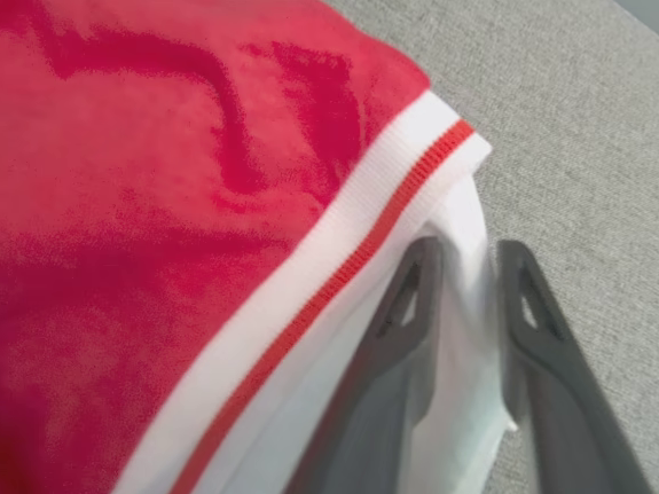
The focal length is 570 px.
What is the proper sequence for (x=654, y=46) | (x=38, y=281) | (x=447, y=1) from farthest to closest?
(x=654, y=46)
(x=447, y=1)
(x=38, y=281)

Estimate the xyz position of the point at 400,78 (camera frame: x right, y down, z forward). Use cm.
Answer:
(1.6, -3.8, 12.4)

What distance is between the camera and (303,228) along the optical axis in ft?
0.418

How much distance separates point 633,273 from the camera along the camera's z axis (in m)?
0.186

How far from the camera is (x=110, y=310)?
0.411ft

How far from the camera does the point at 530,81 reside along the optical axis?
18.9cm

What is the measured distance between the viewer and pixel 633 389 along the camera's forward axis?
0.587ft

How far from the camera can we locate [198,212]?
0.124 m

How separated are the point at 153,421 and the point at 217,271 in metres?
0.032

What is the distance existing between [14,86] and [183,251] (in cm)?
4.7

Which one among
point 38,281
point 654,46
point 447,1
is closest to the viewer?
point 38,281

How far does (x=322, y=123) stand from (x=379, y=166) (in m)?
0.017

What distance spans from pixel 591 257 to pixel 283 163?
116mm

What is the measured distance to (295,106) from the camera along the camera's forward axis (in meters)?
0.127

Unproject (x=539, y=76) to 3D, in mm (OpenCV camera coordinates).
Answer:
(76, -62, 191)

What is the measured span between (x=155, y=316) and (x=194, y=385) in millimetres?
16

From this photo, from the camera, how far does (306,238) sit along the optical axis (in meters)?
0.127

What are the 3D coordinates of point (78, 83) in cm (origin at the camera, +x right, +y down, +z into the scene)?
(-5.1, -3.4, 12.5)

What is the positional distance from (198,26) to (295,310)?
0.208 ft

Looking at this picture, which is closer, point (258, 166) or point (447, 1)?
point (258, 166)

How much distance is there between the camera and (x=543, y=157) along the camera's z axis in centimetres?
18.4

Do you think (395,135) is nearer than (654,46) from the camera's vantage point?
Yes
